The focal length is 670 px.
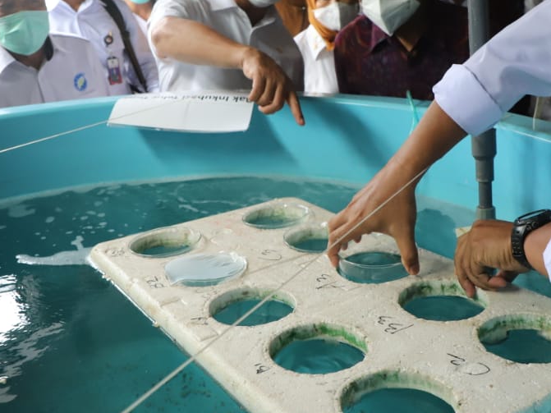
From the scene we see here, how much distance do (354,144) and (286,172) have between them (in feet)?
0.52

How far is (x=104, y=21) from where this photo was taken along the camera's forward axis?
272 centimetres

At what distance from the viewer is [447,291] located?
84 centimetres

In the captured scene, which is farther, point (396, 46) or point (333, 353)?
point (396, 46)

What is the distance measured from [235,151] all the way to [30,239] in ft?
1.53

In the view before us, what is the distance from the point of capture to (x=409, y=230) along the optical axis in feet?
2.90

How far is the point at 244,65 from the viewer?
4.32 feet

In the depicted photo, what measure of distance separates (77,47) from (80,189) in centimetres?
117

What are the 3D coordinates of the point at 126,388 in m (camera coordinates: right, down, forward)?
(-0.15, 0.18, 0.70)

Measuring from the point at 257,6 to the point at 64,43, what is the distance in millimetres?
850

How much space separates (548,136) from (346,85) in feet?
2.74

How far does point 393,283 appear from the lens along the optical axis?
0.84m

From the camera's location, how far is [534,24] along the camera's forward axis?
882mm

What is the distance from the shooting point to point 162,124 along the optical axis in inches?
52.6

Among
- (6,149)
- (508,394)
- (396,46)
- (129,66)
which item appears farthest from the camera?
(129,66)

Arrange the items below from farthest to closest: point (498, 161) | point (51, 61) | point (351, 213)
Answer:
point (51, 61) → point (498, 161) → point (351, 213)

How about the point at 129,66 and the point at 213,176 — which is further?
the point at 129,66

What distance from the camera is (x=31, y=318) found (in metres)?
0.85

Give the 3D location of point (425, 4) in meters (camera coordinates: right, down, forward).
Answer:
(0.40, -0.53, 1.71)

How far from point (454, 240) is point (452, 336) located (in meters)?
0.35

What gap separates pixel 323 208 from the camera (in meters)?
1.19

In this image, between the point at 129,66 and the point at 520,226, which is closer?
the point at 520,226

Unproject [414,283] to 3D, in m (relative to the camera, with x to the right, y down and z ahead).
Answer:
(0.17, 0.10, 0.84)
